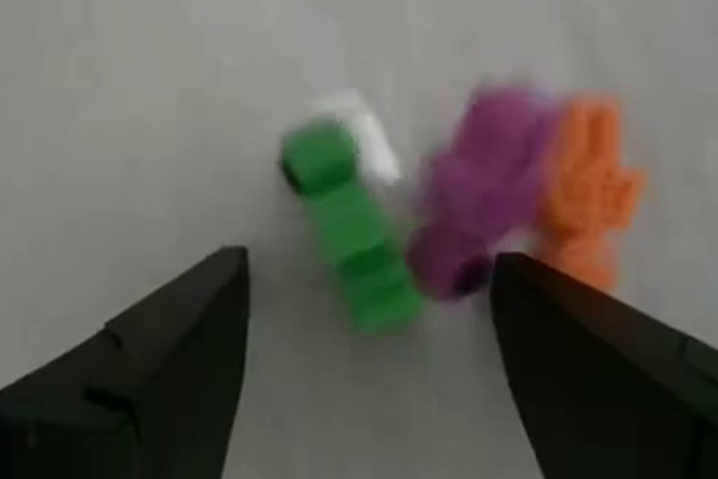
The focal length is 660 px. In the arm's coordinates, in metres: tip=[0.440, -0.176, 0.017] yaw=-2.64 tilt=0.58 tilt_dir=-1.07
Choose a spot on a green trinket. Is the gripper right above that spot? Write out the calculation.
Green trinket: at (346, 226)
Going straight down, the gripper lands at: (372, 277)
Offset right in the picture ~ -0.005 m
Offset up in the picture ~ 0.007 m
Picture right, in the arm's axes = (cos(yaw), sin(yaw)) = (cos(-2.64), sin(-2.64)) = (-0.877, -0.481)
Picture up, in the arm's axes = (-sin(yaw), cos(yaw)) = (0.481, -0.877)
Move = offset right * picture right + offset up * picture up = -0.005 * (-0.877, -0.481) + 0.007 * (0.481, -0.877) = (0.008, -0.004) m
New position = tip + move = (0.440, -0.176) + (0.008, -0.004) = (0.448, -0.180) m
Length of the move = sqrt(0.008**2 + (-0.004)**2) = 0.009 m
Lined up (within 0.02 m)? 0.009 < 0.02, so yes
